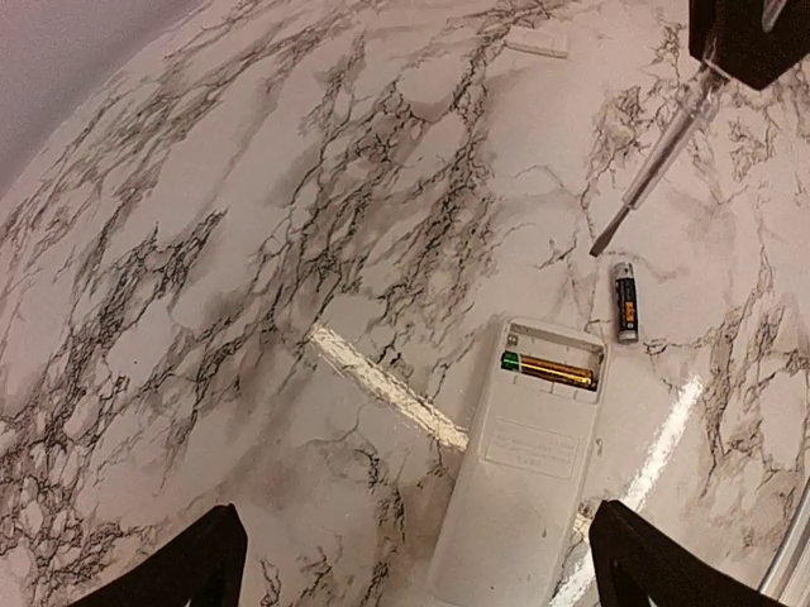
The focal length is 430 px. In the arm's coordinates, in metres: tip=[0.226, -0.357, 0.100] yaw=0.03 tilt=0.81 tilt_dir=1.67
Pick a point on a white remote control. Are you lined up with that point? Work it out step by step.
White remote control: at (504, 536)
Going straight down, the gripper lands at: (434, 508)
Offset right in the image ~ 0.030 m
Offset up in the image ~ -0.012 m
Image right, in the arm's axes = (cos(yaw), sin(yaw)) = (cos(0.03), sin(0.03)) = (1.000, 0.030)
Image up, in the arm's axes = (-sin(yaw), cos(yaw)) = (-0.030, 1.000)
Move = offset right * image right + offset up * image up = 0.030 * (1.000, 0.030) + (-0.012) * (-0.030, 1.000) = (0.030, -0.011) m
Target = tip + move = (0.226, -0.357) + (0.030, -0.011) = (0.256, -0.368) m
Distance to move = sqrt(0.030**2 + (-0.011)**2) = 0.032 m
Lined up (within 0.02 m)? 0.032 >= 0.02, so no
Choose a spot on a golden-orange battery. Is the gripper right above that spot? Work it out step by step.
Golden-orange battery: at (513, 361)
Going straight down, the gripper lands at: (434, 508)
Offset right in the image ~ 0.038 m
Offset up in the image ~ 0.064 m
Image right, in the arm's axes = (cos(yaw), sin(yaw)) = (cos(0.03), sin(0.03)) = (1.000, 0.030)
Image up, in the arm's axes = (-sin(yaw), cos(yaw)) = (-0.030, 1.000)
Move = offset right * image right + offset up * image up = 0.038 * (1.000, 0.030) + 0.064 * (-0.030, 1.000) = (0.036, 0.065) m
Target = tip + move = (0.226, -0.357) + (0.036, 0.065) = (0.262, -0.292) m
Distance to move = sqrt(0.036**2 + 0.065**2) = 0.074 m
Lined up (within 0.02 m)? 0.074 >= 0.02, so no
